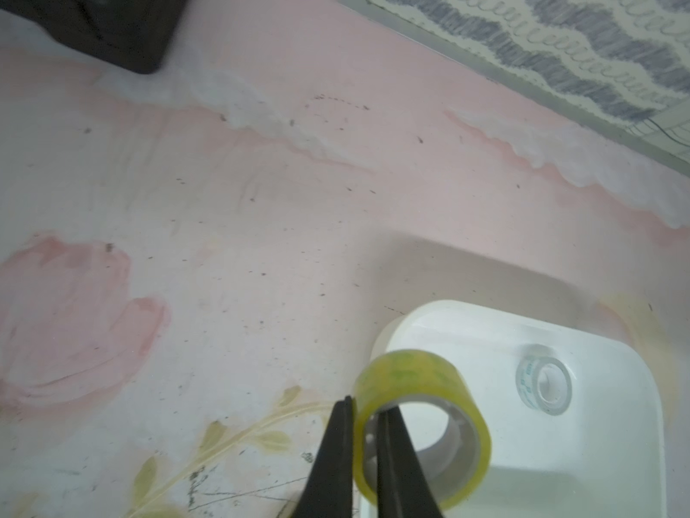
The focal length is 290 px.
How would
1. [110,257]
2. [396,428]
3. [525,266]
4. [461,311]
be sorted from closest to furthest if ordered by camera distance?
[396,428] < [461,311] < [110,257] < [525,266]

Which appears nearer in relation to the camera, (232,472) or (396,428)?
(396,428)

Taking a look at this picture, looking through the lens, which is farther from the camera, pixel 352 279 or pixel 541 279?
pixel 541 279

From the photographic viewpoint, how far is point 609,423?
24.9 cm

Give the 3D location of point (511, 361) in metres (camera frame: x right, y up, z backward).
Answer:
(0.160, -0.091, -0.270)

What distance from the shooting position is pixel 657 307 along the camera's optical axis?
0.323m

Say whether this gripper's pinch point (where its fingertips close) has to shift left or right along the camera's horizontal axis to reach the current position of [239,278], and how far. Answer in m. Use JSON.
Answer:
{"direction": "left", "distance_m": 0.089}

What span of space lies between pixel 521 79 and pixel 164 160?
40.2 centimetres

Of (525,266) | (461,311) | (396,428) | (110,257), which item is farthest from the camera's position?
(525,266)

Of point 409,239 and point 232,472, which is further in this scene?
point 409,239

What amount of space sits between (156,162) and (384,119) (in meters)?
0.202

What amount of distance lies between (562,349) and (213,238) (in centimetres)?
33.6

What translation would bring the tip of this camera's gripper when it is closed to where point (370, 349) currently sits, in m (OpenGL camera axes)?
(0.016, -0.024, -0.152)

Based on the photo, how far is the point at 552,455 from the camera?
0.869 feet

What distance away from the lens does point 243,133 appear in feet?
0.834

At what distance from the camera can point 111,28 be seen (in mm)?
199

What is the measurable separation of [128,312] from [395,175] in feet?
0.783

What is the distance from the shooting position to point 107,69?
9.42 inches

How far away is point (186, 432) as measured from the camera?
215mm

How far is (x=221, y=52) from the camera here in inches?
10.24

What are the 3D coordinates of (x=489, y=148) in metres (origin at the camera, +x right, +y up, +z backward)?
(0.158, 0.113, -0.306)

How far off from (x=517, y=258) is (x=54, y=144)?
406 mm

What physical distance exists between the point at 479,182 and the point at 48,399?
15.05 inches

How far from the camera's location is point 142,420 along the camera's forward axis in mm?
211

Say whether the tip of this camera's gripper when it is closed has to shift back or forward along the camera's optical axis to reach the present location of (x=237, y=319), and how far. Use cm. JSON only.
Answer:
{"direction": "forward", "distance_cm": 13.6}

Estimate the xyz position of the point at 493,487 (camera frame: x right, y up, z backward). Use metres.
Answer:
(0.130, -0.186, -0.249)

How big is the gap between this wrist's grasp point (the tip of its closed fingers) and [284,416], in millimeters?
156
